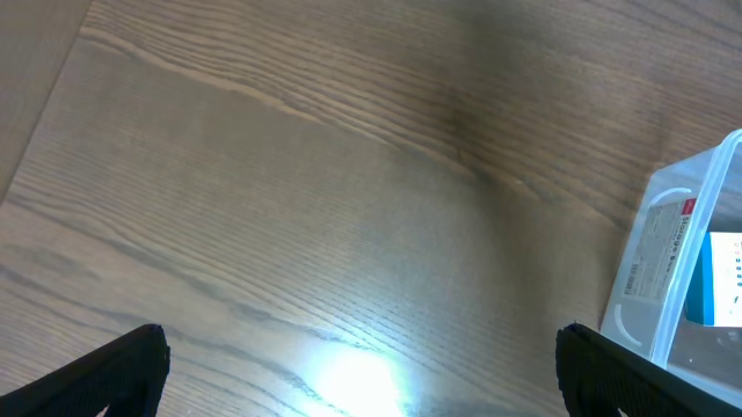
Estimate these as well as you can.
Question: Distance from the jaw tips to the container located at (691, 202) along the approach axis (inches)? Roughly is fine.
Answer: 7 inches

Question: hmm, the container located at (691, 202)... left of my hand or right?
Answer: right

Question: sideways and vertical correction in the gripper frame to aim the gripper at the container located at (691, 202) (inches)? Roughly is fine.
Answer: right by 10 inches / down by 2 inches

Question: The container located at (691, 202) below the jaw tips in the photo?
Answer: no

